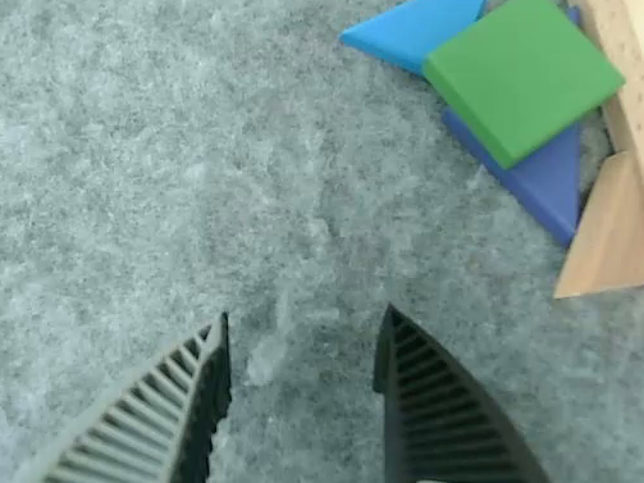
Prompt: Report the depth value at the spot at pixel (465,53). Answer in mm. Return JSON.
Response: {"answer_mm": 150}

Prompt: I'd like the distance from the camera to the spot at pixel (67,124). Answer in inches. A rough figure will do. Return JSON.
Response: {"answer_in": 6}

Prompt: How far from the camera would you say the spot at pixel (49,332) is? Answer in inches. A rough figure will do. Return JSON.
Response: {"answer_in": 6}

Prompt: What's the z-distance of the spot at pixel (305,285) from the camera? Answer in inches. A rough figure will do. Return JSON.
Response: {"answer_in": 6}

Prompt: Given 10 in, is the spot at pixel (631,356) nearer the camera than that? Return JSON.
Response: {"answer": true}

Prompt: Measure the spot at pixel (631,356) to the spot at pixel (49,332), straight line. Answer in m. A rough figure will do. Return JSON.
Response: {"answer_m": 0.15}

